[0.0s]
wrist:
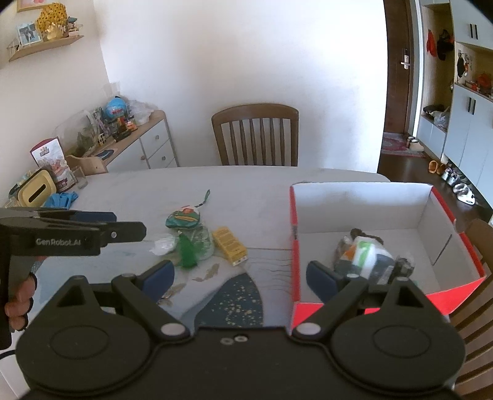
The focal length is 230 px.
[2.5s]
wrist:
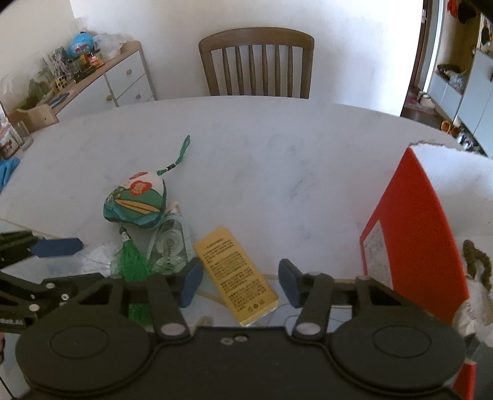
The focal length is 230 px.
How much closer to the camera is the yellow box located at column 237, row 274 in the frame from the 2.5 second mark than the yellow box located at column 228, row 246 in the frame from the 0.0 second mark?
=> 23.2 cm
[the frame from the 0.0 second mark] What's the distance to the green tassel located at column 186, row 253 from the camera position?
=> 39.9 cm
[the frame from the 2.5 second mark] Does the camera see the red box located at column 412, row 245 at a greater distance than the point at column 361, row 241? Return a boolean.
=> false
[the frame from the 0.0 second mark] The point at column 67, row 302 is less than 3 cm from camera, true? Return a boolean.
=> false
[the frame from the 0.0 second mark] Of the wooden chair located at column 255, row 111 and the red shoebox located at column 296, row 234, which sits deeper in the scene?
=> the wooden chair
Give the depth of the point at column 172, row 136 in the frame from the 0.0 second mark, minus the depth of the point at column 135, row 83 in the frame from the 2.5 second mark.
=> 50.9 cm
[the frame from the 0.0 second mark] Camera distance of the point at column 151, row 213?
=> 54.3 cm
